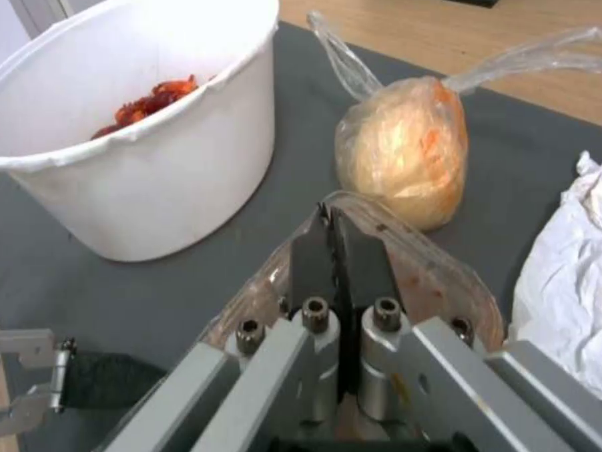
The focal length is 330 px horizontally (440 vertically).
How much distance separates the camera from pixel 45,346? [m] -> Approx. 0.176 m
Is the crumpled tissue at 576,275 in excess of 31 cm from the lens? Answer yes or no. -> No
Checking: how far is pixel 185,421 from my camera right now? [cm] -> Approx. 6.2 cm
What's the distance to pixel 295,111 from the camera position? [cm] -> Approx. 33.6 cm
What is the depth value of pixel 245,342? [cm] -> Approx. 8.6 cm
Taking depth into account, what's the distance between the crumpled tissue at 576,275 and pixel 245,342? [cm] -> Approx. 19.4 cm
